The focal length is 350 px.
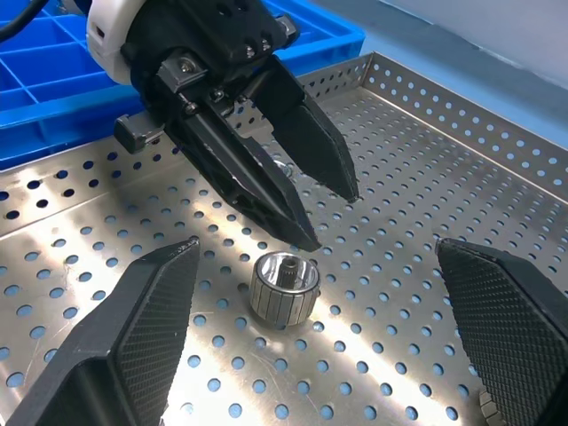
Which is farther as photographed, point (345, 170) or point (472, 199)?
point (472, 199)

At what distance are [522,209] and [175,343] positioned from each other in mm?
339

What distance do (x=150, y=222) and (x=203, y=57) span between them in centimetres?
13.0

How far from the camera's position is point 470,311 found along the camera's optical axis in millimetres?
84

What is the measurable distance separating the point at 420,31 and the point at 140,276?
2.186ft

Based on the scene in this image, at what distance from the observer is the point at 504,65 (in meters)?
0.545

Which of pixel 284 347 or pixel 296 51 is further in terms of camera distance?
pixel 296 51

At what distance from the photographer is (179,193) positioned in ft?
0.825

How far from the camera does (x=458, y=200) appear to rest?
30.8cm

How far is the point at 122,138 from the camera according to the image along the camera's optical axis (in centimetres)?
13.8

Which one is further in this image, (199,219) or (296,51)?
(296,51)

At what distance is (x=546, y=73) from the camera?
523mm

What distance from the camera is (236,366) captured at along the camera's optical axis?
17.5cm

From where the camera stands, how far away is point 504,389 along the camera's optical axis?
0.235ft

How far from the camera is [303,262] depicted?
0.193 metres

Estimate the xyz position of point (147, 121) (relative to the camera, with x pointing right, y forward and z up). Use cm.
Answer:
(-5.2, 13.8, 3.6)

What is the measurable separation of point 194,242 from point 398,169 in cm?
26.9

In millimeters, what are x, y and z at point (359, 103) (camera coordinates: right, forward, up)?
(92, 397, 124)

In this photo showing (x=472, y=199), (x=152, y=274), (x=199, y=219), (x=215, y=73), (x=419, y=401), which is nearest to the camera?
(x=152, y=274)

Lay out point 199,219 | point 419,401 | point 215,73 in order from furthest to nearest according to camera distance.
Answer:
point 199,219 → point 419,401 → point 215,73

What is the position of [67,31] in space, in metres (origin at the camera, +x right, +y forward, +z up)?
(-0.180, 0.296, 0.155)

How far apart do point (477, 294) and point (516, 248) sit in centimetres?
24.5

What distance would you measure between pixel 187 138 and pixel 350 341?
13.8 cm
